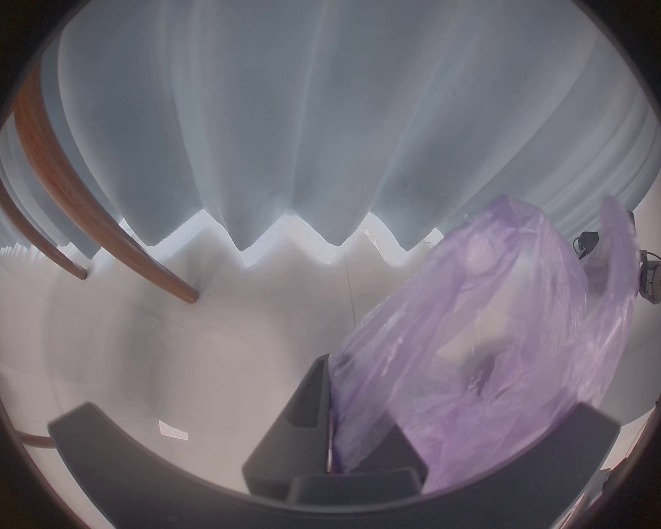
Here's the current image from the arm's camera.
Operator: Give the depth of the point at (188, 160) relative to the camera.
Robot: Approximately 8.8 inches
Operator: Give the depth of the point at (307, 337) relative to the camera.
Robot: Approximately 12.2 inches
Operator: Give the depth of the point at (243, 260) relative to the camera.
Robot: Approximately 13.5 inches
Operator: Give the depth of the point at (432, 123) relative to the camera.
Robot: Approximately 9.1 inches
